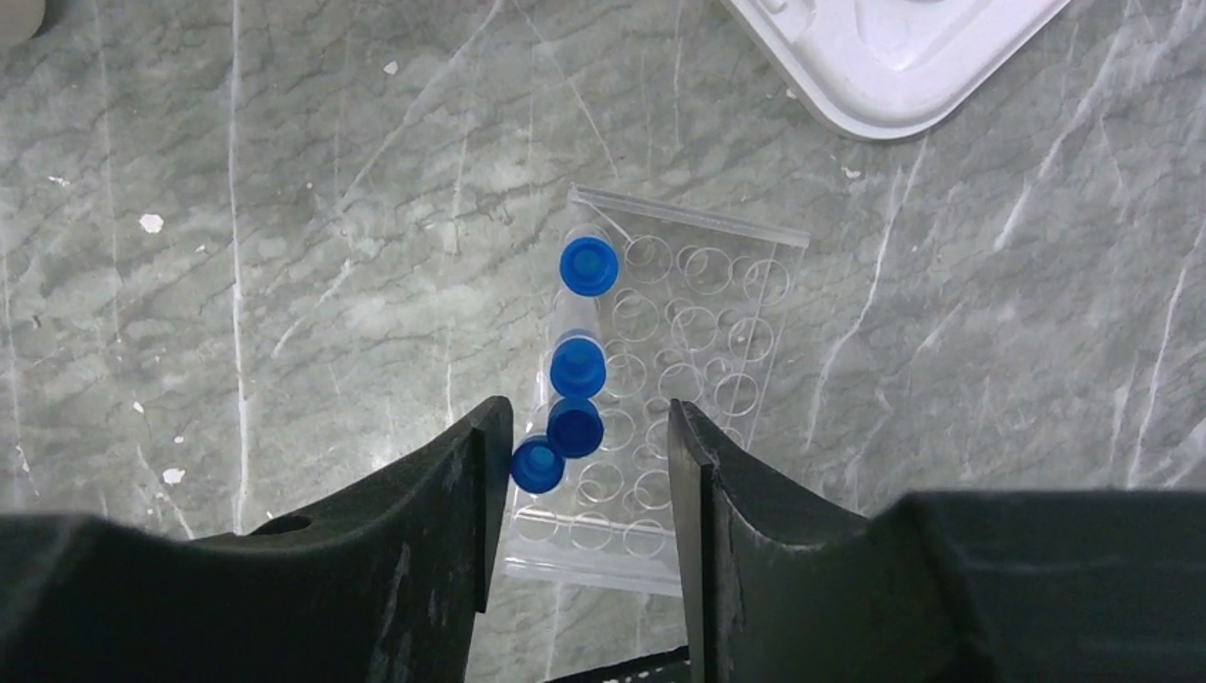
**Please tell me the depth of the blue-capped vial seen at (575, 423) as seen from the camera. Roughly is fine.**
14 cm.

